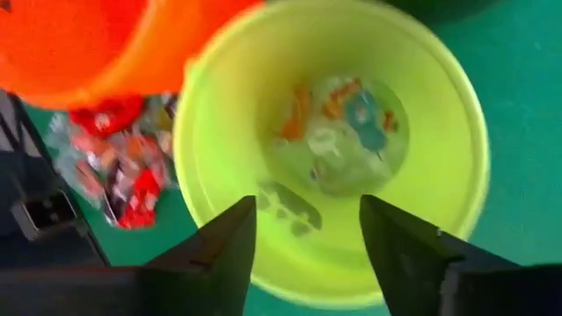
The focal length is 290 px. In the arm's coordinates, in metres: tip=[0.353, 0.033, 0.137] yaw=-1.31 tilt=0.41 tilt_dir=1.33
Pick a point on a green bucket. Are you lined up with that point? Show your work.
Green bucket: at (334, 140)
Where the gripper would land: (354, 159)
Offset right in the image: about -0.016 m
Offset up in the image: about 0.014 m
Image right, in the arm's axes = (cos(yaw), sin(yaw)) = (cos(-1.31), sin(-1.31)) = (0.258, -0.966)
Image up, in the arm's axes = (-sin(yaw), cos(yaw)) = (0.966, 0.258)
Move = offset right * image right + offset up * image up = -0.016 * (0.258, -0.966) + 0.014 * (0.966, 0.258) = (0.009, 0.019) m
New position = tip + move = (0.353, 0.033) + (0.009, 0.019) = (0.362, 0.052) m
Distance to move = sqrt(0.009^2 + 0.019^2) = 0.021 m
Lined up (within 0.02 m)? 0.021 >= 0.02, so no
